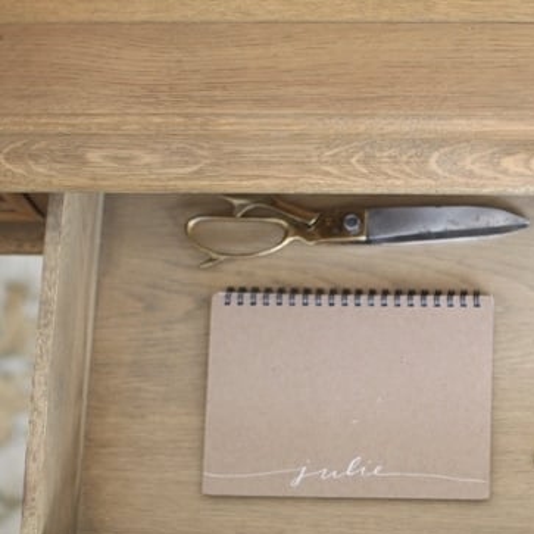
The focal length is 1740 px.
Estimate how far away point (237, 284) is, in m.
1.169
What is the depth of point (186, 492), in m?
1.139
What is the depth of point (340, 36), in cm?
104.4
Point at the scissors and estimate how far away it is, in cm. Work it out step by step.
Pixel: (336, 225)
Edges: (186, 231), (527, 219)
Size in the image = √((527 − 186)² + (231 − 219)²) = 341 px
Actual size ≈ 22.8 cm
Depth = focal length × actual size / size in the image = 1740 × 22.8 / 341 = 116.3 cm
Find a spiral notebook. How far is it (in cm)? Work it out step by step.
Pixel: (349, 393)
Edges: (208, 396), (490, 393)
Size in the image = √((490 − 208)² + (396 − 393)²) = 282 px
Actual size ≈ 18.6 cm
Depth = focal length × actual size / size in the image = 1740 × 18.6 / 282 = 114.8 cm
